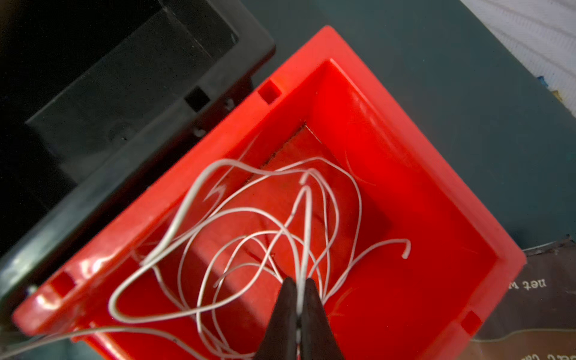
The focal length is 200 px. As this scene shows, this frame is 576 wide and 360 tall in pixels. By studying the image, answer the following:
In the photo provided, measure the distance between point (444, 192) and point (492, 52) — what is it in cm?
19.5

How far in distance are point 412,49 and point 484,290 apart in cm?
17.6

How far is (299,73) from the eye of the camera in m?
0.081

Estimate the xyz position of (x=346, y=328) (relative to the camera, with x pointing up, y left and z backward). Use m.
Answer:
(-0.083, -0.030, -0.117)

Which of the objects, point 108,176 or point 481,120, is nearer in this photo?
point 108,176

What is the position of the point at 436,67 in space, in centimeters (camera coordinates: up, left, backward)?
(8.8, -12.3, -17.8)

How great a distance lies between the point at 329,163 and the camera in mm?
151

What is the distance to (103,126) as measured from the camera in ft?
0.460

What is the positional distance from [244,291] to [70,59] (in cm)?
17.8

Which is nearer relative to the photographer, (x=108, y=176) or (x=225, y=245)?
(x=108, y=176)

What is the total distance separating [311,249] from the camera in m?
0.147

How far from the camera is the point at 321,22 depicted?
0.552ft

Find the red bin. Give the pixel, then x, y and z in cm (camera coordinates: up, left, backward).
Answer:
(389,109), at (2.6, -3.9, -8.4)

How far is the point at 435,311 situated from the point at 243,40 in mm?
135

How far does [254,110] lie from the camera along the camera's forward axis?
7.8cm

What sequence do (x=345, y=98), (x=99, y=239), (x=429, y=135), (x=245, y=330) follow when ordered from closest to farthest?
(x=99, y=239) → (x=345, y=98) → (x=245, y=330) → (x=429, y=135)

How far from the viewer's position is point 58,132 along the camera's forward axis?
0.445ft

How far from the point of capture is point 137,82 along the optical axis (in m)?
0.144
